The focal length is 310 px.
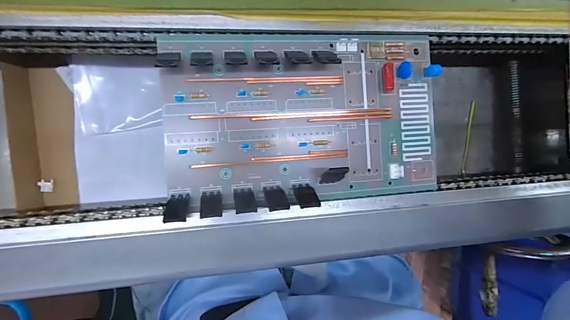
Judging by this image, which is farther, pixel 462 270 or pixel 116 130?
pixel 462 270

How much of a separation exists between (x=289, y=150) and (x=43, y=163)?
24.6cm

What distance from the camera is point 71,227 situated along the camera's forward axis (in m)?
0.216

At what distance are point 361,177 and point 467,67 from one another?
0.838ft

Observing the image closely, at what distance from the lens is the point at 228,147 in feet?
0.780

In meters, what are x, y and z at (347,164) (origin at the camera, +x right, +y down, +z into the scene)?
(0.050, 0.004, 0.257)

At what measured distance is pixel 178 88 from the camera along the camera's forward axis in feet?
0.750

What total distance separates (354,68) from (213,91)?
11.7 centimetres

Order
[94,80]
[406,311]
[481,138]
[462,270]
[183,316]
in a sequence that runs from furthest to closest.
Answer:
[462,270] > [481,138] > [183,316] > [94,80] > [406,311]

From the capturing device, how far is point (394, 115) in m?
0.265

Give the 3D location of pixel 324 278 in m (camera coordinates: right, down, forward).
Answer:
(0.045, 0.134, 0.357)

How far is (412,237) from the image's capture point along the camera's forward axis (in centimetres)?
25.6

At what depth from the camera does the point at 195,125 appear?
0.760ft

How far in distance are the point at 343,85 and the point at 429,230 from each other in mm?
140

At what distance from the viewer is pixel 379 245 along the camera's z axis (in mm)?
249

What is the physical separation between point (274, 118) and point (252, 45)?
0.195ft

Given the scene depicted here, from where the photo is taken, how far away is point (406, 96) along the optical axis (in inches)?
10.52

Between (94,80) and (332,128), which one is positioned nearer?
(332,128)

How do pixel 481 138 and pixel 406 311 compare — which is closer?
pixel 406 311

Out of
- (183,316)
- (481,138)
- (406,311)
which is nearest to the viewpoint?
(406,311)

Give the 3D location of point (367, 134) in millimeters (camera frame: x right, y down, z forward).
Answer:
(68, -22, 261)

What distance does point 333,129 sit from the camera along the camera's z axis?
0.254 metres

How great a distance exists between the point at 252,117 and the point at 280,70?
0.142 ft
